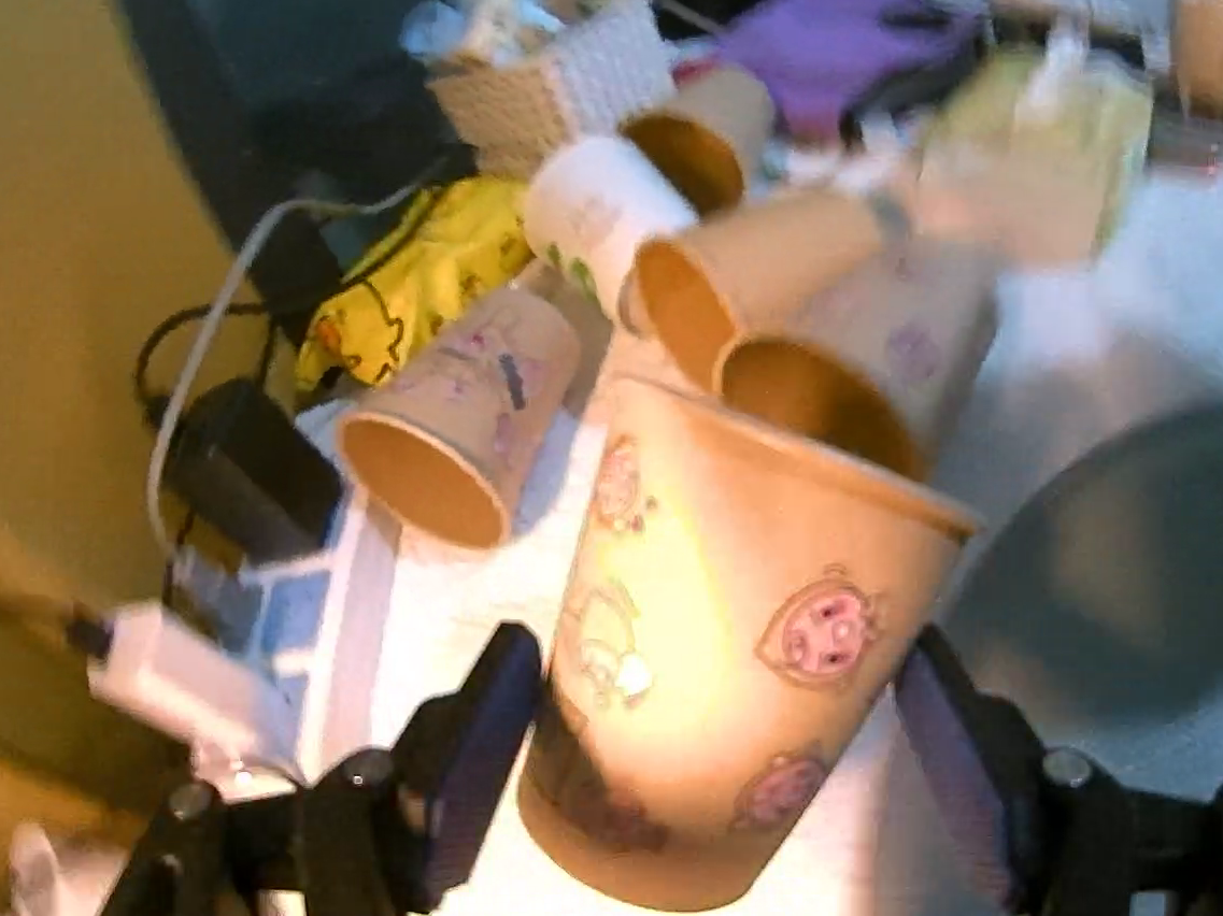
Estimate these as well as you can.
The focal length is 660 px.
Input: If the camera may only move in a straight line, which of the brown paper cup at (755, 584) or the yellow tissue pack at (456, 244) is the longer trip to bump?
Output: the yellow tissue pack
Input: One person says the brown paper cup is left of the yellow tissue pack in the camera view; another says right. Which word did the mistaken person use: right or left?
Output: left
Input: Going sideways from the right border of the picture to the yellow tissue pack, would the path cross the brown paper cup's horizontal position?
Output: yes
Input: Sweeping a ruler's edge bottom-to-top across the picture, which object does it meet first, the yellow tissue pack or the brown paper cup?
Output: the brown paper cup
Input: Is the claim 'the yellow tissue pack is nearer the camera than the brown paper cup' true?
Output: no
